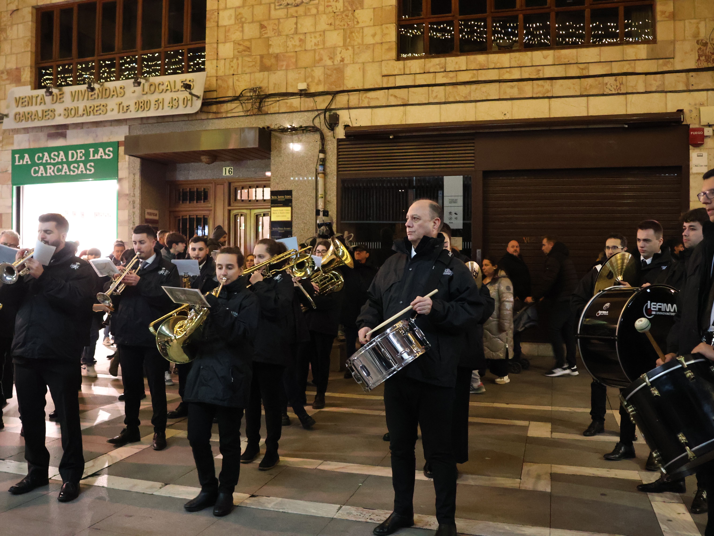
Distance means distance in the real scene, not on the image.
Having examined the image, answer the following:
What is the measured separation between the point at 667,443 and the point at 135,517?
3.15m

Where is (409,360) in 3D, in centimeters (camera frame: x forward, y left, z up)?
(339, -29, -51)

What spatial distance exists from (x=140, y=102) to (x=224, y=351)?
29.4ft

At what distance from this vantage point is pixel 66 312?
433 cm

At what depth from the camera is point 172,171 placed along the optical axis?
12.6 meters

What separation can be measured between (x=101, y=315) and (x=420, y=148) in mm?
6150

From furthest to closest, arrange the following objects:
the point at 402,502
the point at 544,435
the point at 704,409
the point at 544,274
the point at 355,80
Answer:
1. the point at 355,80
2. the point at 544,274
3. the point at 544,435
4. the point at 402,502
5. the point at 704,409

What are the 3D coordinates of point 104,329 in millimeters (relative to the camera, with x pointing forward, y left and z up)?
(11176, 4593, -1117)

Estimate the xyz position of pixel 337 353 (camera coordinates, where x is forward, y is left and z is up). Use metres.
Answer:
(9.05, 0.28, -1.26)

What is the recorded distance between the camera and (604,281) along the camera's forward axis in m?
5.07

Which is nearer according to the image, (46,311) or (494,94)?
(46,311)

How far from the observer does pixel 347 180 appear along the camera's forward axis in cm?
1081

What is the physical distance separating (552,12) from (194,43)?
646 centimetres

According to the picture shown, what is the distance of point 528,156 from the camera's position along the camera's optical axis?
9.96 metres

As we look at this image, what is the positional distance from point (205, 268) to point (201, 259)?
5.8 inches

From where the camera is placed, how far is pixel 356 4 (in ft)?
34.5

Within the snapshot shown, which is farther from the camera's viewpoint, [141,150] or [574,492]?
[141,150]

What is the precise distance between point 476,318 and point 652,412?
1.00 meters

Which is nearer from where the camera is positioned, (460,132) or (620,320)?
(620,320)

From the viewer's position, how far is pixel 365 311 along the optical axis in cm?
388

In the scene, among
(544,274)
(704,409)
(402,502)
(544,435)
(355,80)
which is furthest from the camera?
(355,80)

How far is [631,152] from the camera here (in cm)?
954

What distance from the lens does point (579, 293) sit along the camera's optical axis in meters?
5.58
